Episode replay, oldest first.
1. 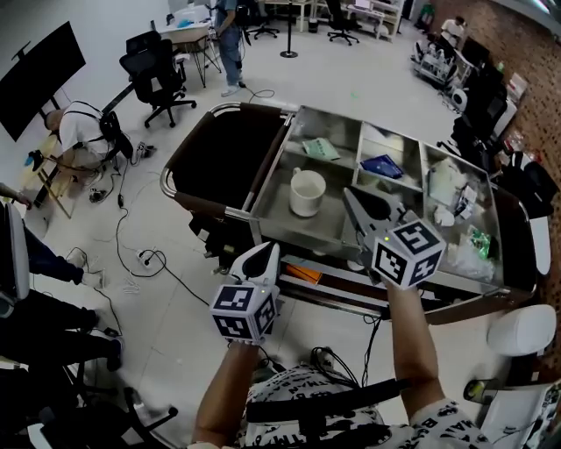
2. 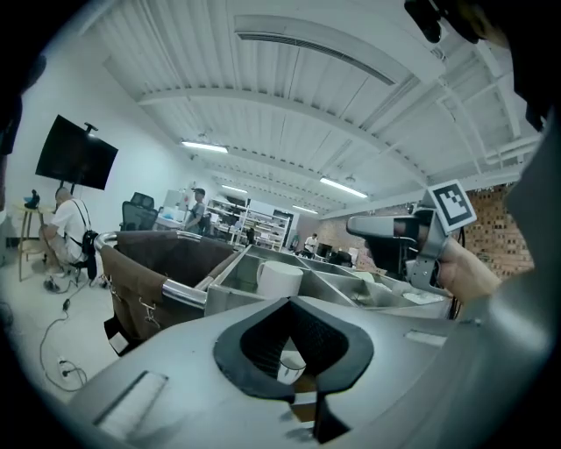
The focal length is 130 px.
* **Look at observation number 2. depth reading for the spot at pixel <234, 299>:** 0.13 meters
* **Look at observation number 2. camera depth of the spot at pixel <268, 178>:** 4.03 meters
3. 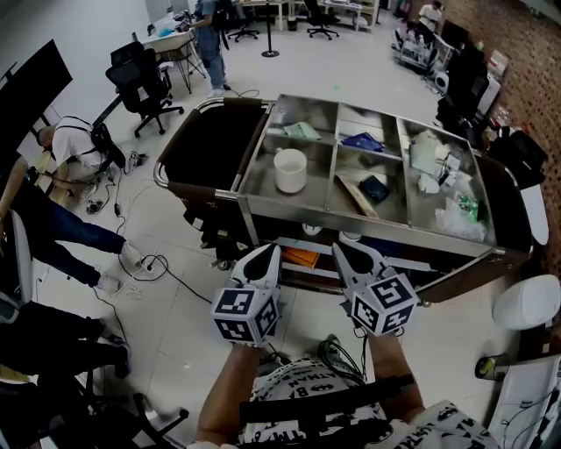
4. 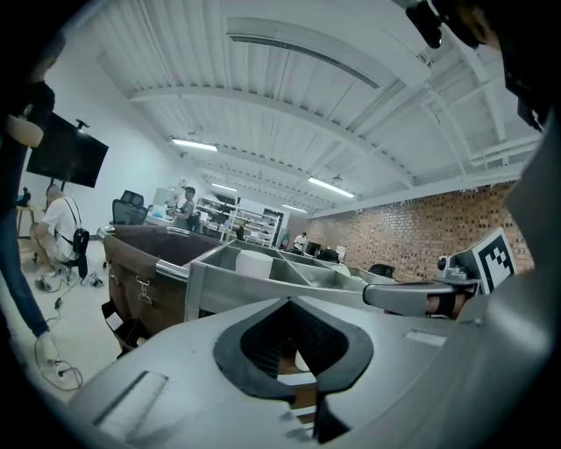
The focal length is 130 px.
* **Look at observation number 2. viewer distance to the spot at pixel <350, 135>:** 1.45 meters
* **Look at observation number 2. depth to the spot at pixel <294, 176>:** 3.45 meters
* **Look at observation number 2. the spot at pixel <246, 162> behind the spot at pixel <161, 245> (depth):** 3.06 meters
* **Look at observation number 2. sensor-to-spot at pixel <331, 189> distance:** 3.47 meters
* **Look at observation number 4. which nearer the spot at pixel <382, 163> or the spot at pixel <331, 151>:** The spot at pixel <382, 163>
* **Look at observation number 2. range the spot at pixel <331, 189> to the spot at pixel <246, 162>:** 2.47 meters
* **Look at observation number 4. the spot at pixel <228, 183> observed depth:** 4.15 meters
